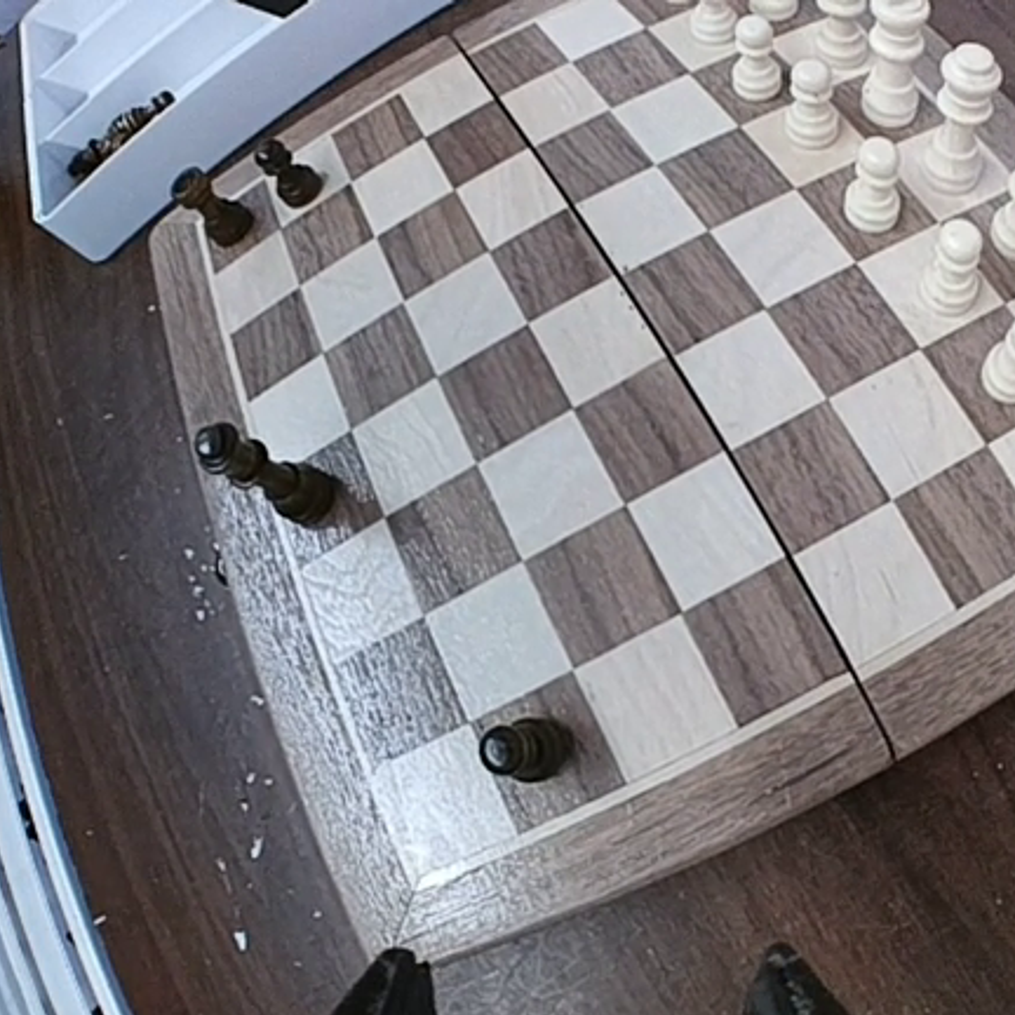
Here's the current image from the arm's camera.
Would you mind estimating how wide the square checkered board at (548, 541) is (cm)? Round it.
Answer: It measures about 12 cm.
